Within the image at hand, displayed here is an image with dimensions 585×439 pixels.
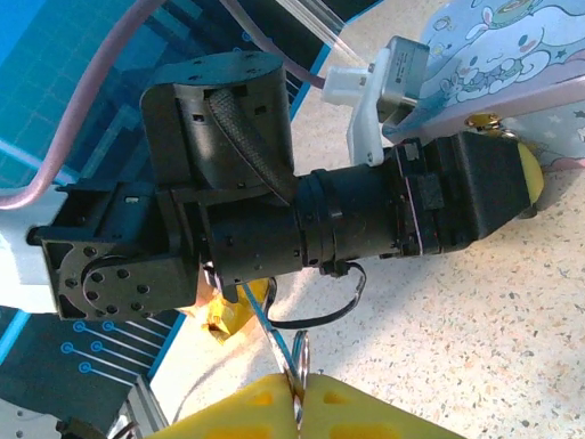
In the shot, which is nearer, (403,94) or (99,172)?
(403,94)

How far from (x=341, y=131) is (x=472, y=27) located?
0.287 meters

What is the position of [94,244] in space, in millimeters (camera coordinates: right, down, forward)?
(-95, 12, 212)

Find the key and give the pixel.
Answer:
(283, 348)

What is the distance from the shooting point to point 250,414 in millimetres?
73

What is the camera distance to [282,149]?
21.5 cm

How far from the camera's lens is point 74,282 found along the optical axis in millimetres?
224

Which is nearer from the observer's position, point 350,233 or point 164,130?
point 164,130

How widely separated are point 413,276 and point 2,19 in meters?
0.680

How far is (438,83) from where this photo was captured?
1.017 ft

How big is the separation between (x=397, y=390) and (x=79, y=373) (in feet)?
1.916

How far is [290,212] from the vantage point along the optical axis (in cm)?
23.7

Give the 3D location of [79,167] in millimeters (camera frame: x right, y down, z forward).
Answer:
(-332, -82, 696)

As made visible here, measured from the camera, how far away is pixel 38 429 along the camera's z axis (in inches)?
15.12

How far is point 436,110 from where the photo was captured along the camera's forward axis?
0.294 meters

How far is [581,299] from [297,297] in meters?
0.278

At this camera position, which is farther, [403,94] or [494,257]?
[494,257]

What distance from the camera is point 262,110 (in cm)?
20.0
